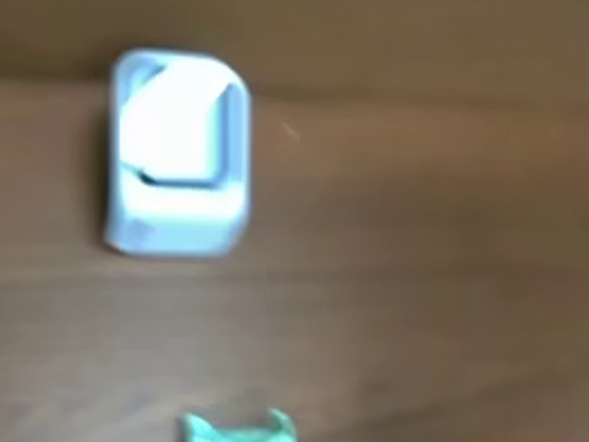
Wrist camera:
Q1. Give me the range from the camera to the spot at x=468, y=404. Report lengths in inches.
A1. Close to 23.5 in.

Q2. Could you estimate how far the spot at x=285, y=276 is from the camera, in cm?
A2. It's 57.9 cm away.

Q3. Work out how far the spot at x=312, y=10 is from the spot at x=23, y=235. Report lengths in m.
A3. About 0.269 m apart.

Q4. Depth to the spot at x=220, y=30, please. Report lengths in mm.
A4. That's 567 mm.

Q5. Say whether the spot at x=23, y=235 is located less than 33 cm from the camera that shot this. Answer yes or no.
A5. No

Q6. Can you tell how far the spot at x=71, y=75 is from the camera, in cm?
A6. That's 57.8 cm.

